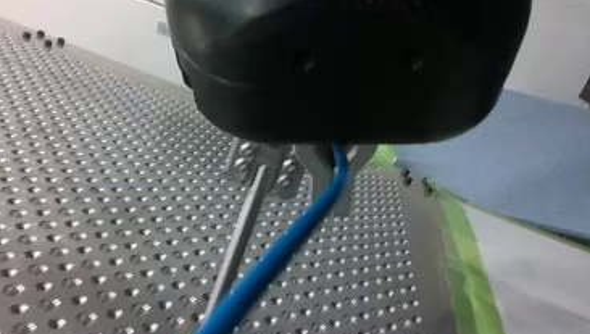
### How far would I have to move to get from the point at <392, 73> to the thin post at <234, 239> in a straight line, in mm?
151 millimeters

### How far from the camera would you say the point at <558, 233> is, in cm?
67.3 centimeters

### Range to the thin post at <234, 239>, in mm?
219 millimeters

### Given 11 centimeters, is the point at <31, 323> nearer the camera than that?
no

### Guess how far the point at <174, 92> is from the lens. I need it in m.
0.639 meters

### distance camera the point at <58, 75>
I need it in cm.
55.3 centimeters

